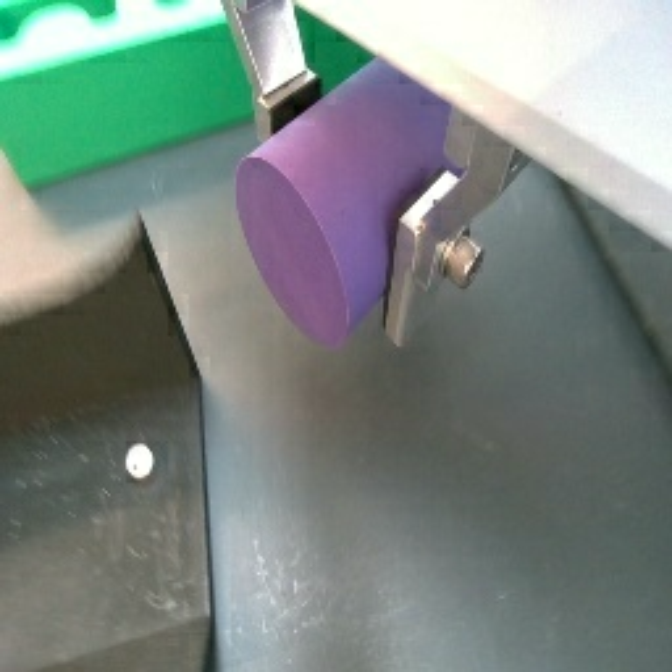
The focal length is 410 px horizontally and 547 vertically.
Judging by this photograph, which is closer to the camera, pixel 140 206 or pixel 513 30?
pixel 513 30

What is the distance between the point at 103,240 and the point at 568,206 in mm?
258

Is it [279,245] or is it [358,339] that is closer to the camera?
[279,245]

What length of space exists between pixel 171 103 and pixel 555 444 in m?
0.24

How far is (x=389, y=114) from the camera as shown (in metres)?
0.12

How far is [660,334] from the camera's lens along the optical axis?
186 mm

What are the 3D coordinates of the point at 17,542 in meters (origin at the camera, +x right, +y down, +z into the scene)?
(-0.114, 0.056, 0.148)

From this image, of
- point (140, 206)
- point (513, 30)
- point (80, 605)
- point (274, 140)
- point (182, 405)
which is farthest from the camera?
point (140, 206)

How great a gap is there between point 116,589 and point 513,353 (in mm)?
179

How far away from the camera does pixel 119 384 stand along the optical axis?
0.16 meters

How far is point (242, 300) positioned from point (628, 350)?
0.611 feet

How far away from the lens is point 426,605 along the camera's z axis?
148 millimetres

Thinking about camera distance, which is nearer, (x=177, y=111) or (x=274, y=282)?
(x=274, y=282)

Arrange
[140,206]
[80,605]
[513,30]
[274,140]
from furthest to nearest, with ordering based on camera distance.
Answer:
[140,206] > [80,605] > [274,140] > [513,30]

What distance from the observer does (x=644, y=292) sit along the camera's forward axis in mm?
193

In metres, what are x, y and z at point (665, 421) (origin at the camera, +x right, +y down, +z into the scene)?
(0.148, 0.028, 0.178)

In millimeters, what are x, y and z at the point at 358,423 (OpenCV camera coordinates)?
(13, 28, 176)

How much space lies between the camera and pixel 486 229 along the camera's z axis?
224 mm

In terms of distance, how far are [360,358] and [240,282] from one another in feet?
0.22

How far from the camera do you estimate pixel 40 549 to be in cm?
14.7

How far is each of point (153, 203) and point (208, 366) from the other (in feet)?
0.30

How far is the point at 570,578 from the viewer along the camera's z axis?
0.15 m

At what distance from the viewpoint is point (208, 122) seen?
0.25 m
